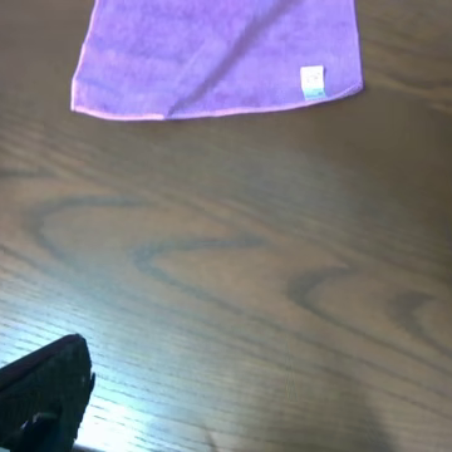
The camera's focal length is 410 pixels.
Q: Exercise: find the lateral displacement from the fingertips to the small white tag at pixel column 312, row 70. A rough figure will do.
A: 3cm to the right
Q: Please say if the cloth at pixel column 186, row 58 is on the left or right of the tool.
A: Left
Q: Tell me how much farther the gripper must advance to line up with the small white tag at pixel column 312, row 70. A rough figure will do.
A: 35cm
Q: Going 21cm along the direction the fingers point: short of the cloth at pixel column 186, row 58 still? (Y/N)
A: Y
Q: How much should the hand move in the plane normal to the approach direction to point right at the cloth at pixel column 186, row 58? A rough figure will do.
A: 9cm to the left, 5cm up
